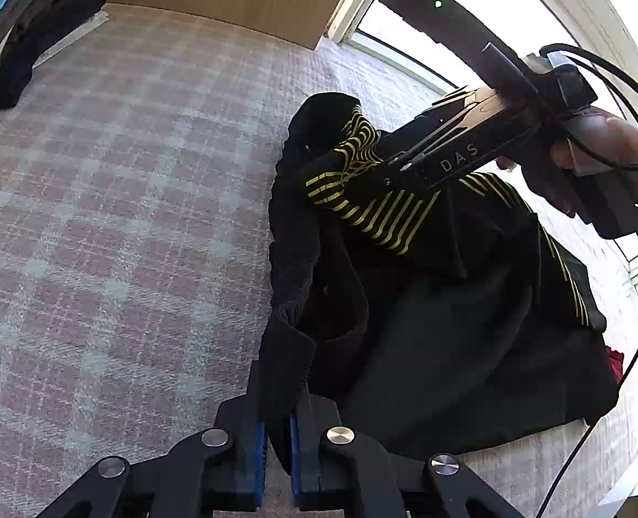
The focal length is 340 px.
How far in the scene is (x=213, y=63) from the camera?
0.873ft

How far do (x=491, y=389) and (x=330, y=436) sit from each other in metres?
0.164

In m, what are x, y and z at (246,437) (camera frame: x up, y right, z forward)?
(-0.044, -0.017, 0.074)

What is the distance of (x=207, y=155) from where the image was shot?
20.2 centimetres

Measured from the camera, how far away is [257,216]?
0.638 ft

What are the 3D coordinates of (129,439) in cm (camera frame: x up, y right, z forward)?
(-7.5, -7.7, 10.9)

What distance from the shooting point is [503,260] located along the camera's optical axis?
246 mm

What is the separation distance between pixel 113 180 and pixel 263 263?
9.9cm

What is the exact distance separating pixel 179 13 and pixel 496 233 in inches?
16.69

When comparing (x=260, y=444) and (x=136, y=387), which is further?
(x=136, y=387)

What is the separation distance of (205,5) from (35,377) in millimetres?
425

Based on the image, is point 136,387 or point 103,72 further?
point 103,72

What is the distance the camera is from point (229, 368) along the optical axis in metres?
0.144

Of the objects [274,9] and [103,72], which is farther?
[274,9]

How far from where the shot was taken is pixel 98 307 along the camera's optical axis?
12.8 cm

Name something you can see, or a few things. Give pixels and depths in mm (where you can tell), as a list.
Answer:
- bright window (585, 20)
- plaid cover (91, 239): 141 mm

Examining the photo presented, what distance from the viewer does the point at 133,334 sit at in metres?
0.130

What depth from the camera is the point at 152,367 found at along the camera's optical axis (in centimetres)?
12.8
